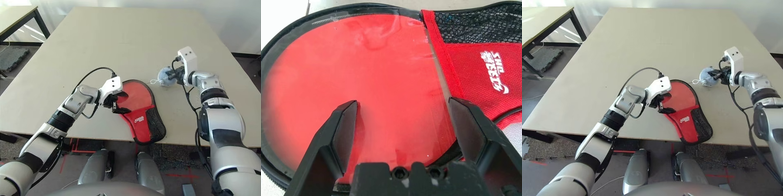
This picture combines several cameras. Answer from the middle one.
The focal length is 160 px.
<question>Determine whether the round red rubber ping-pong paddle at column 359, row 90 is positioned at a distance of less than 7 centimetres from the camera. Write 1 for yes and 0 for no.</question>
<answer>0</answer>
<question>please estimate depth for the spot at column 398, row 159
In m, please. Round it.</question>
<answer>0.12 metres</answer>
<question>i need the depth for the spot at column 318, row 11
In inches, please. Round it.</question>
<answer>7 inches</answer>
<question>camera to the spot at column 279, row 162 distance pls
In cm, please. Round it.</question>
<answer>12 centimetres</answer>
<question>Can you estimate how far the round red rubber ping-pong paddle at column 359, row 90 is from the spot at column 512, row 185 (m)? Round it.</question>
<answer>0.12 metres</answer>
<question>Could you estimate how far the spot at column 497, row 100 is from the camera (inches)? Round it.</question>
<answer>5 inches</answer>
